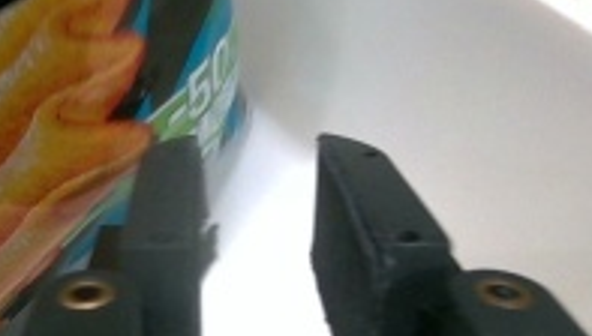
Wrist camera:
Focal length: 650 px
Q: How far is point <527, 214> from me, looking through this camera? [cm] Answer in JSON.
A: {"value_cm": 15.7}
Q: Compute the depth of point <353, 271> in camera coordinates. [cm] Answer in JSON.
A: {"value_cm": 8.6}
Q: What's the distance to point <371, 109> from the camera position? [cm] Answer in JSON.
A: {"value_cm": 17.2}
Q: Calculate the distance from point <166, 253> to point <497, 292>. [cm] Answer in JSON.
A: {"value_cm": 3.7}
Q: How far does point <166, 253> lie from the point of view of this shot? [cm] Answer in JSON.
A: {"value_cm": 7.3}
